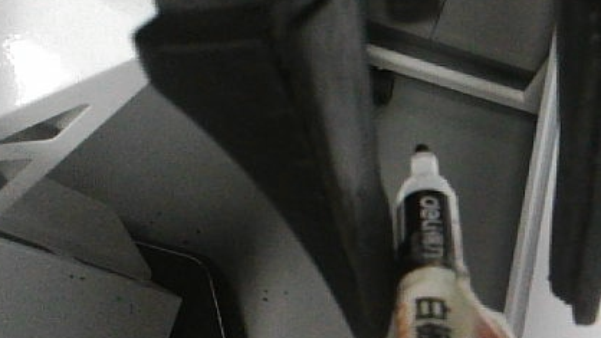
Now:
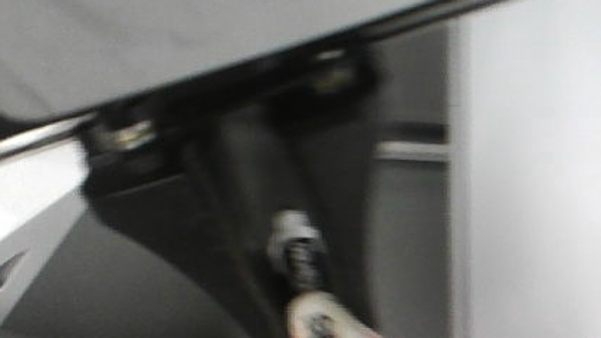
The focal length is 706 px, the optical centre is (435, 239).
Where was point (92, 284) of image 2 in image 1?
[134, 144]
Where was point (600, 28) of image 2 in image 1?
out of view
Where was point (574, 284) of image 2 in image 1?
out of view
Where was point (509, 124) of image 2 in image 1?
out of view
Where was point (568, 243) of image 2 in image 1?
out of view
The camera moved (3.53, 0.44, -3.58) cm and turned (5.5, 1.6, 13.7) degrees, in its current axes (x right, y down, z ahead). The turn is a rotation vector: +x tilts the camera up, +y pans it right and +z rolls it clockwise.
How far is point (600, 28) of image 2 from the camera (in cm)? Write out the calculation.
Same point in image 1: out of view, so can't triangulate
Depth ≈ 45.9 cm
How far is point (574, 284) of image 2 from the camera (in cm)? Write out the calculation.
Same point in image 1: out of view, so can't triangulate
Depth ≈ 42.5 cm
